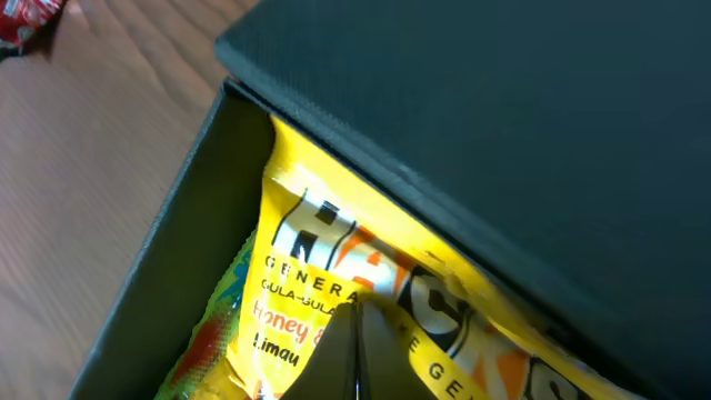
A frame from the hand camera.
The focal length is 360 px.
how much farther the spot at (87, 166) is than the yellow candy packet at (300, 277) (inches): 4.5
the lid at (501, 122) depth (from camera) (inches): 2.4
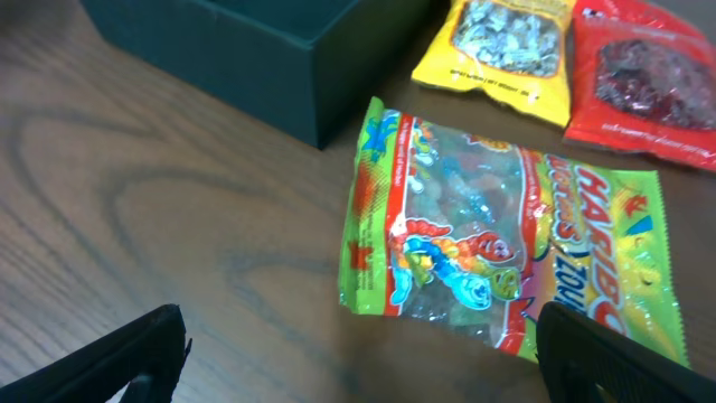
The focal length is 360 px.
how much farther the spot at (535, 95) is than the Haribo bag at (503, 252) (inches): 2.6
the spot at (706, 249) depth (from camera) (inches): 8.4
